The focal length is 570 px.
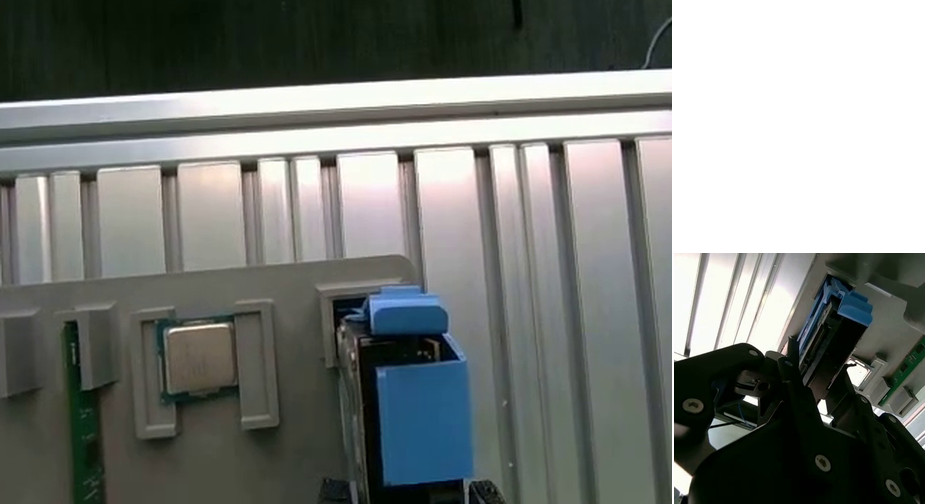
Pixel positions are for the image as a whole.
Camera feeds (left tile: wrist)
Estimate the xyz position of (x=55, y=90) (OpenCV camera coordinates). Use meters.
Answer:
(-0.533, -0.307, 1.106)

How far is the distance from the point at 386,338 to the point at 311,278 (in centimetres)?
15.3

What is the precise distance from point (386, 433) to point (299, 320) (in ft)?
0.516

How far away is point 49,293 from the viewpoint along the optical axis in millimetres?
274

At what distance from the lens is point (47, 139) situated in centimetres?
29.0

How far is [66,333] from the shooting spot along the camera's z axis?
0.806 feet

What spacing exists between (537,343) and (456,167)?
9.9 centimetres

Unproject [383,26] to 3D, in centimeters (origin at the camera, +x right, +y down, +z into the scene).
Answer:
(9.7, -45.3, 113.2)

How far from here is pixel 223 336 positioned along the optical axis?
266 millimetres

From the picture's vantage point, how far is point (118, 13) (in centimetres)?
112.3

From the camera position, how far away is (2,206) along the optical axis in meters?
0.286

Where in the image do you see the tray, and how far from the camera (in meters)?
(200, 481), 0.268 meters

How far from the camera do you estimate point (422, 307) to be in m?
0.118

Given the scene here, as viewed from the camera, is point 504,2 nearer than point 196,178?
No

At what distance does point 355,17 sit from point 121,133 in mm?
947

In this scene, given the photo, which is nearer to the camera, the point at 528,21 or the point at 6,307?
the point at 6,307

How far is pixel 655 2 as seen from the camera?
1160 mm
